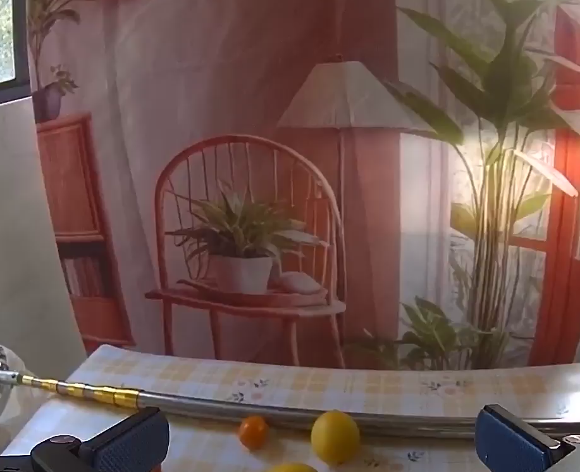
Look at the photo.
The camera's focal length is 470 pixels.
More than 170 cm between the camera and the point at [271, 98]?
No.
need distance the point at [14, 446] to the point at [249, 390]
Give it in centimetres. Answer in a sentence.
From the point at [14, 446] to the point at [249, 390] it is 35.8 cm.
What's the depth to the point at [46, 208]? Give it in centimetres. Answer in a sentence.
The estimated depth of the point at [46, 208] from the camera is 126.5 cm.
